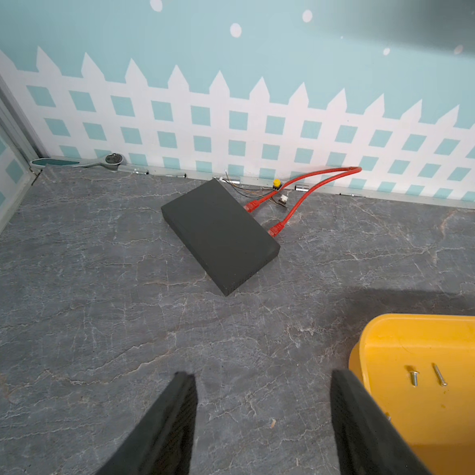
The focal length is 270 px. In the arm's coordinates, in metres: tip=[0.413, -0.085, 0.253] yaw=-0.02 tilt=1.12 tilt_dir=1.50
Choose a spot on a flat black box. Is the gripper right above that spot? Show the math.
Flat black box: pixel (220, 235)
Where the gripper would land: (233, 432)
Gap right in the image ≈ -0.032 m
Gap up in the image ≈ 0.215 m
Image right, in the arm's axes = (cos(yaw), sin(yaw)) = (cos(-0.02), sin(-0.02)) = (1.000, -0.020)
Image up, in the arm's axes = (-sin(yaw), cos(yaw)) = (0.020, 1.000)
Move = gap right · image right + gap up · image up = -0.032 · (1.000, -0.020) + 0.215 · (0.020, 1.000) = (-0.028, 0.216) m
Target = tip + move = (0.413, -0.085) + (-0.028, 0.216) = (0.385, 0.131) m
Distance to move = √((-0.028)² + 0.216²) = 0.218 m
Lined up (within 0.02 m)? 0.218 ≥ 0.02, so no
